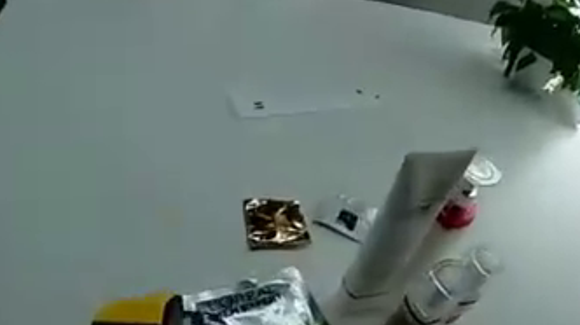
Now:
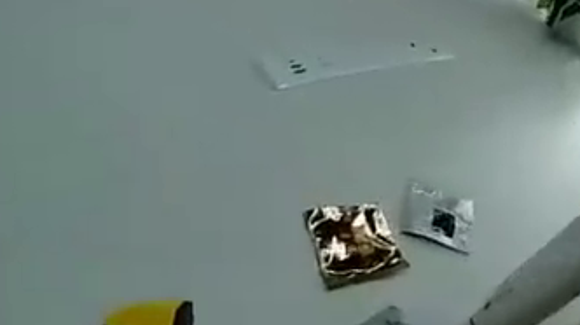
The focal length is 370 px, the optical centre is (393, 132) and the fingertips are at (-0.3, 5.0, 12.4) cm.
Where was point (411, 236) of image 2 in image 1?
[320, 225]
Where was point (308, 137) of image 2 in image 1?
[257, 154]
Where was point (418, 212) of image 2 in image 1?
[329, 210]
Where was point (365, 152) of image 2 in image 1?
[299, 167]
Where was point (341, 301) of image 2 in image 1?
[258, 258]
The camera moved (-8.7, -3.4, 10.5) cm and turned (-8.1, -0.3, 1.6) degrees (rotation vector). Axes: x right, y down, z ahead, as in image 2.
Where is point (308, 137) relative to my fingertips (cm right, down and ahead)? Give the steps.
Match in image 1: (257, 154)
Lens distortion: too large to triangulate
Estimated depth ≈ 31.8 cm
Right of the camera = (x - centre x) × depth / focal length = (308 - 393) × 31.8 / 370 = -7.3 cm
Down from the camera = (y - centre y) × depth / focal length = (137 - 132) × 31.8 / 370 = 0.4 cm
From the fingertips = (right, down, depth) - fingertips = (-7.3, 0.4, 31.8) - (-0.3, 5.0, 12.4) = (-7.0, -4.6, 19.4) cm
Is that point where the fingertips would close? no
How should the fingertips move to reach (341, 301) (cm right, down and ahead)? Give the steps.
Match in image 1: (258, 258)
Lens distortion: significant, but it mostly cancels in the depth
Without the rotation = (258, 258) rotated by (8.1, 0.3, -1.6) degrees = (268, 205)
Parallax in y = 205 - 301 = -96 px
Pixels from centre = 205 - 132 = 73 px
Depth = (focal length × move down - pixels from centre × move ahead) / parallax = (370 × (-3.4) - 73 × 10.5) / (-96) = (-1258 - 766.5) / (-96) = -2024.5 / (-96) = 21.1 cm
Right of the camera ≈ -3.2 cm
Down from the camera ≈ 10.5 cm
From the fingertips = (right, down, depth) - fingertips = (-3.2, 10.5, 21.1) - (-0.3, 5.0, 12.4) = (-2.9, 5.5, 8.7) cm
Is that point where the fingertips would close? no
